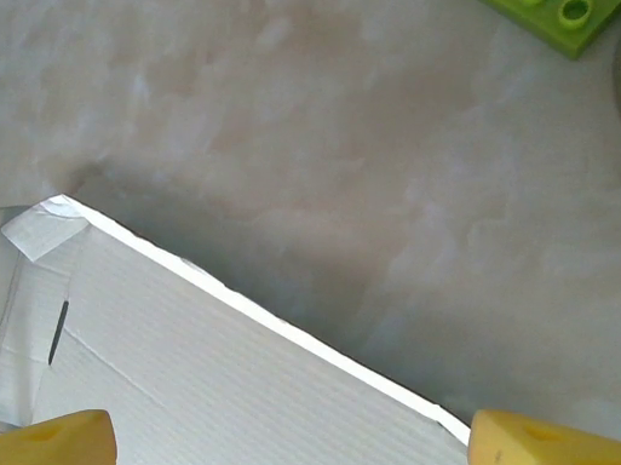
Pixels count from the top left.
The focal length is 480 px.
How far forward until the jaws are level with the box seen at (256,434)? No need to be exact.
3 inches
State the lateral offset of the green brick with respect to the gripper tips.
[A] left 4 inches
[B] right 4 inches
B
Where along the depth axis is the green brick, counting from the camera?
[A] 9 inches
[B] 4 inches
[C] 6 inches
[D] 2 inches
C
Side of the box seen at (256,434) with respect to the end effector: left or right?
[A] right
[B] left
B
